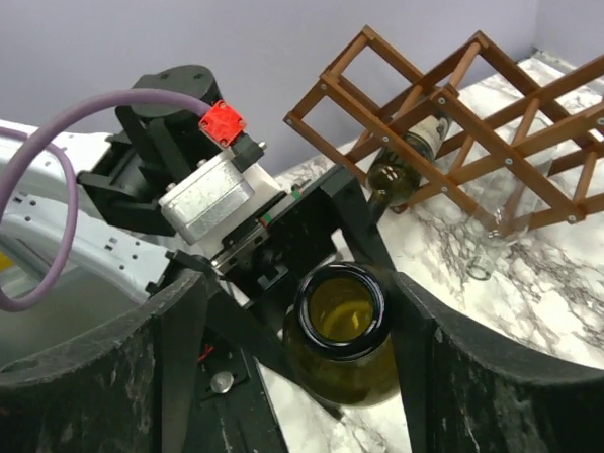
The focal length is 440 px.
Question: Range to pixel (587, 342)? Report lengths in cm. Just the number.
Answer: 49.1

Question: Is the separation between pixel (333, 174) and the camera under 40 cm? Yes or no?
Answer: yes

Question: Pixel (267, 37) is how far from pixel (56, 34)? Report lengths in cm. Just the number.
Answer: 29.0

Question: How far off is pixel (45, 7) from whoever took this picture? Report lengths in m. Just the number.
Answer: 0.551

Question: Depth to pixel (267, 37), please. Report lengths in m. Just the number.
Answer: 0.679

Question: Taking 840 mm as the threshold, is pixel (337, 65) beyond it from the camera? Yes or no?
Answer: no

